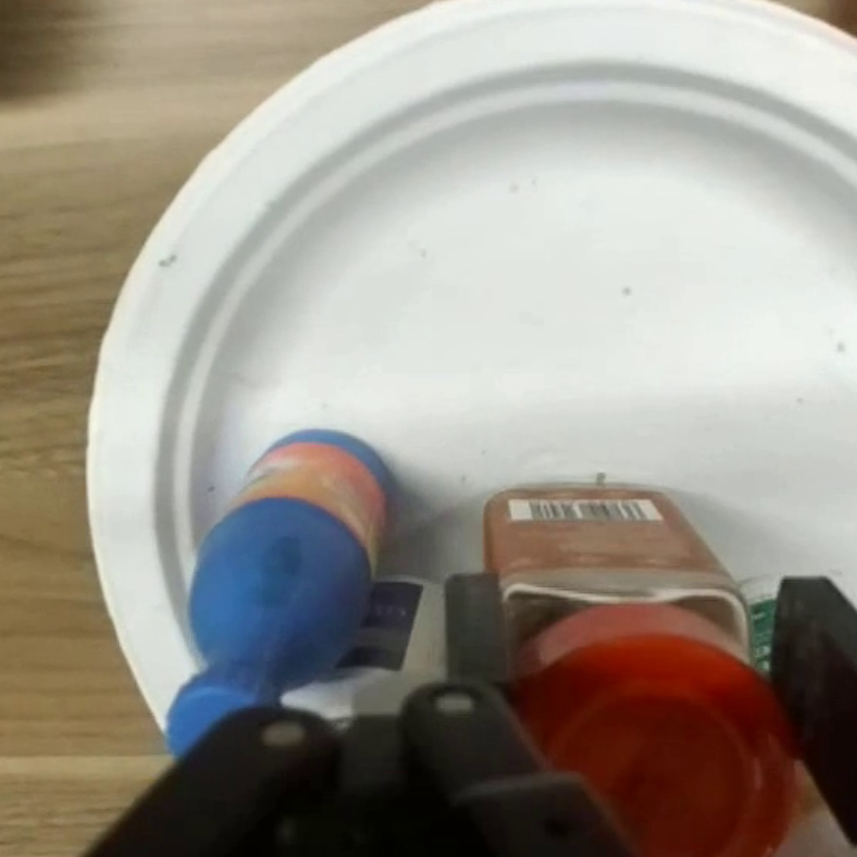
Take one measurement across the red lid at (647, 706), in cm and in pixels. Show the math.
True size ~ 4.2 cm
Edge pixels: (566, 619), (777, 845)
Size in pixels = sqrt((777 - 566)**2 + (845 - 619)**2) = 309 px
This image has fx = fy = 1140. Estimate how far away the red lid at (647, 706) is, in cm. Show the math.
Depth = focal length * true size / size in pixels = 1140 * 4.2 / 309 = 15.5 cm
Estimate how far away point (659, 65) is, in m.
0.217
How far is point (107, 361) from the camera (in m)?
0.243
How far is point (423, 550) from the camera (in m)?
0.270
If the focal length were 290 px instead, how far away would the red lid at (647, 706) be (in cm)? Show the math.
Depth = focal length * true size / size in pixels = 290 * 4.2 / 309 = 3.9 cm
